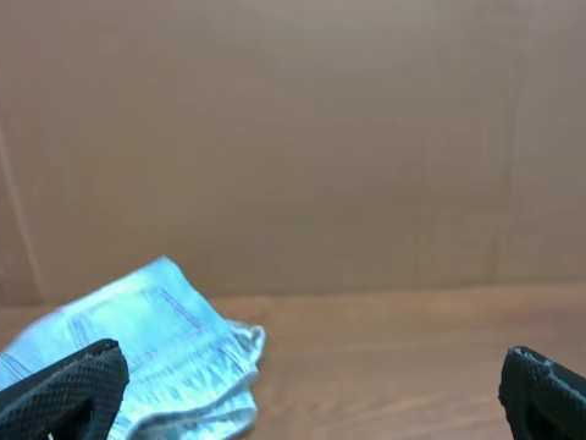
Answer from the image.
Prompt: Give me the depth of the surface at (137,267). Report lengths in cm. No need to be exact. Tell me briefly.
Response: Looking through the camera, the surface at (137,267) is about 71 cm away.

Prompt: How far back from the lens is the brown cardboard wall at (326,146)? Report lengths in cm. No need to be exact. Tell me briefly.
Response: The brown cardboard wall at (326,146) has a depth from the camera of 63 cm.

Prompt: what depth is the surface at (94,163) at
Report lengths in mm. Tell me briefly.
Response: The surface at (94,163) has a depth from the camera of 654 mm.

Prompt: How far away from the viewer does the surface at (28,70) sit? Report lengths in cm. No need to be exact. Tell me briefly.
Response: The distance between the lens and the surface at (28,70) is 61 cm.

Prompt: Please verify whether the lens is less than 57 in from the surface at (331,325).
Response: Yes.

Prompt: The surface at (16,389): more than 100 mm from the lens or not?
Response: No.

